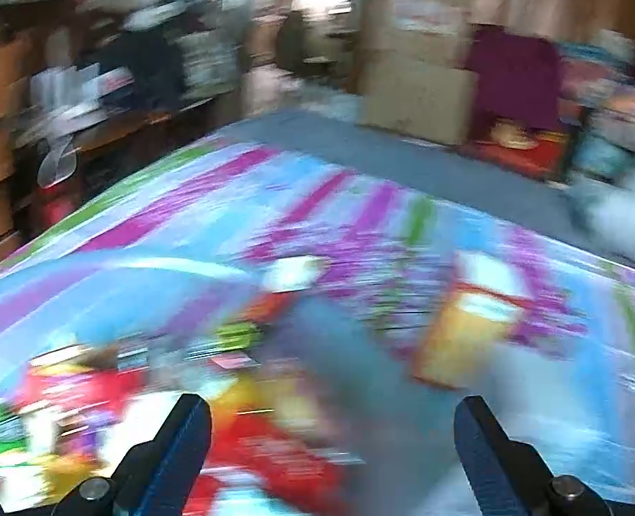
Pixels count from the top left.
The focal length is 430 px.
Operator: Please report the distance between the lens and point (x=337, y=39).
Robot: 13.1 feet.
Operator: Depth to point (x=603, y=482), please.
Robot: 1.2 feet.
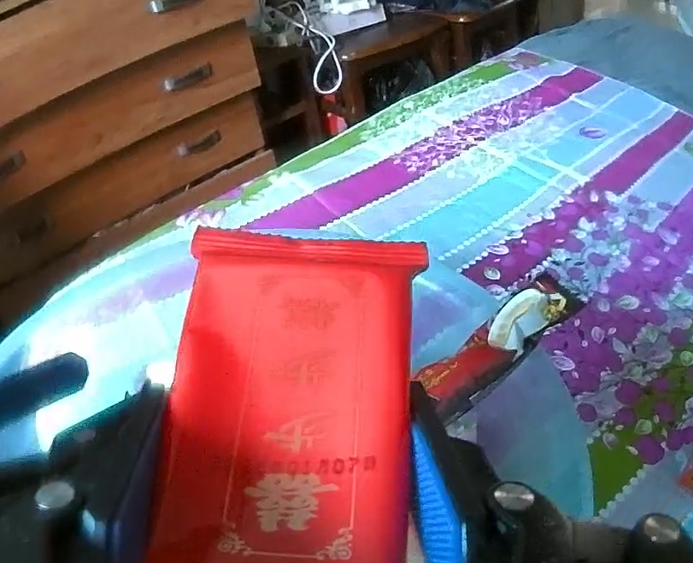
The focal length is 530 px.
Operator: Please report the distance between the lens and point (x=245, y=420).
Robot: 0.3 feet.
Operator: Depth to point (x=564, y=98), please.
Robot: 2.4 feet.
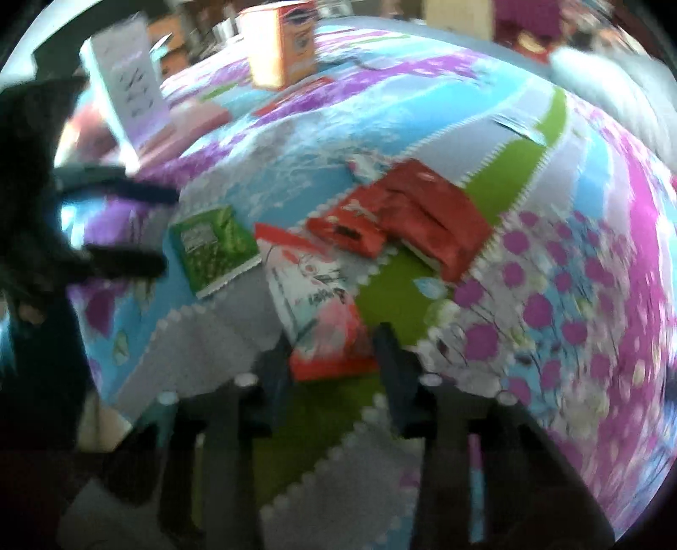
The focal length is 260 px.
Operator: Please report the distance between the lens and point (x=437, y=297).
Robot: 0.4 feet.
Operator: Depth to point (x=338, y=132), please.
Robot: 0.7 feet.
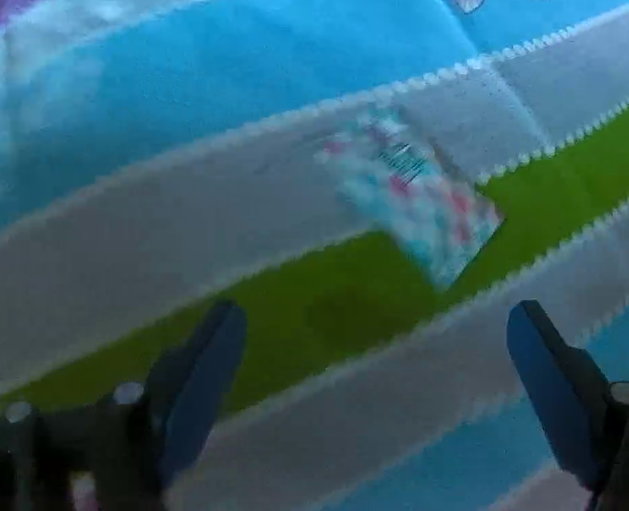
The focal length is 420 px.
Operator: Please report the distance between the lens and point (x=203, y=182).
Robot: 0.5 feet.
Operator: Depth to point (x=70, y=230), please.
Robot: 0.5 feet.
